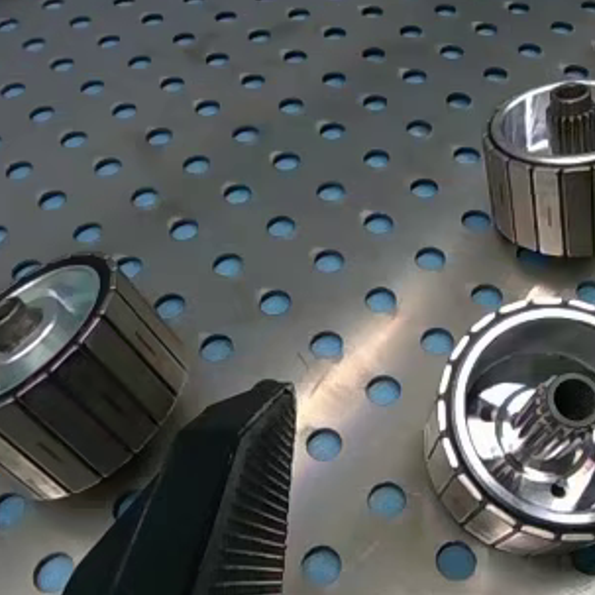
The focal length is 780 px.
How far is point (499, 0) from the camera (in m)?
0.248
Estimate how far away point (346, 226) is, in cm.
18.9
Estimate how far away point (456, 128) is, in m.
0.209
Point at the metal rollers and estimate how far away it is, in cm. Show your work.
Position in the image: (542, 429)
Opposite edges: (528, 551), (549, 297)
Size in pixels = sqrt((549 - 528)**2 + (551 - 297)**2) = 255 px
True size ~ 4.4 cm
Depth = focal length * true size / size in pixels = 780 * 4.4 / 255 = 13.5 cm
